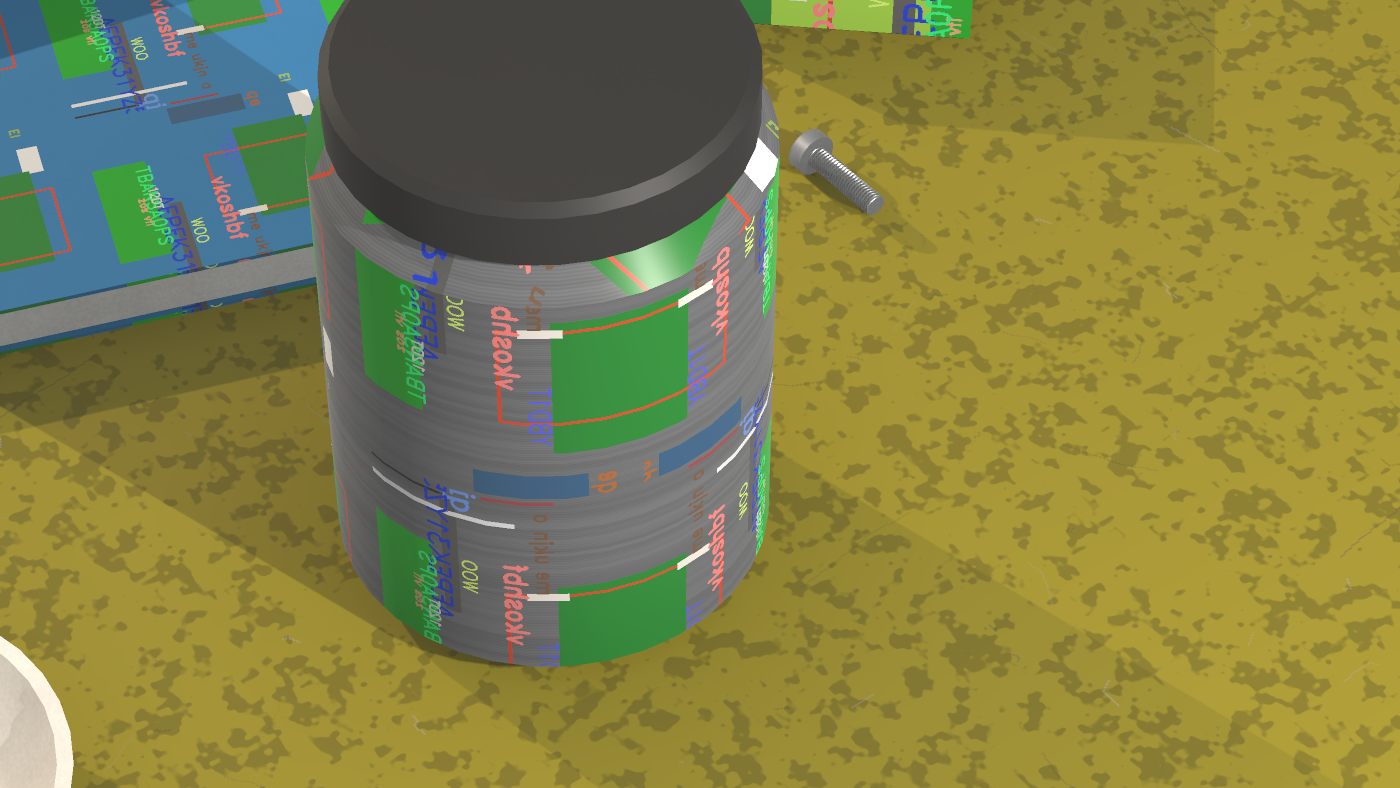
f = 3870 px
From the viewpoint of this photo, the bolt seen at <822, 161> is 822 mm away.
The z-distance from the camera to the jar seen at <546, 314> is 659 mm.
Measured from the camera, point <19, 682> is 714 mm away.
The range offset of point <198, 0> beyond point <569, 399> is 172 mm.
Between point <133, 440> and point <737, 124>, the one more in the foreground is point <737, 124>.
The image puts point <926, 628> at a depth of 743 mm.
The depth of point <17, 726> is 713 mm.
